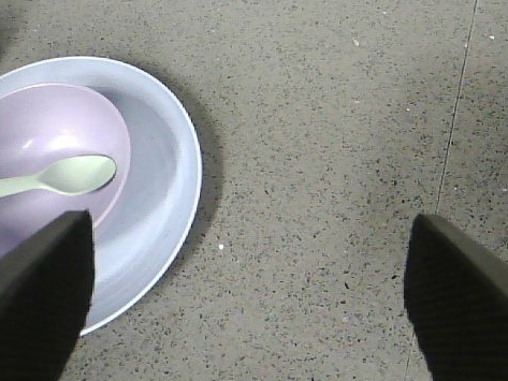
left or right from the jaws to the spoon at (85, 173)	Left.
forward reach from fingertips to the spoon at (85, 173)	26 cm.
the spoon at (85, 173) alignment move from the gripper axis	Left 13 cm and down 11 cm.
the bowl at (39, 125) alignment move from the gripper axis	Left 17 cm and down 9 cm.
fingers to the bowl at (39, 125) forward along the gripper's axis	30 cm.
